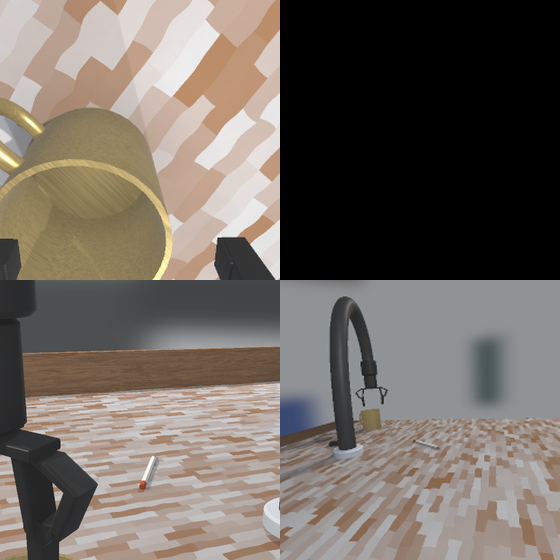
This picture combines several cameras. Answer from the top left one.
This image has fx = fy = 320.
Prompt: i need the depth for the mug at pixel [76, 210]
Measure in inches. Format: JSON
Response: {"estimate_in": 9.5}

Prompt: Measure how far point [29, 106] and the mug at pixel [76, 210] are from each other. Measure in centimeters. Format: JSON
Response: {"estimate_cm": 8.4}

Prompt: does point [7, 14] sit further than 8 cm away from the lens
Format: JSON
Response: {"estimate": true}

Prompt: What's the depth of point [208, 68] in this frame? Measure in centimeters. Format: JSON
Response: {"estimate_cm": 21.6}

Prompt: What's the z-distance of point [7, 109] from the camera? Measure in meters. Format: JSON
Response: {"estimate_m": 0.181}

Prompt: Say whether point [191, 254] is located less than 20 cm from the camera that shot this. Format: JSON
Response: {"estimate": false}

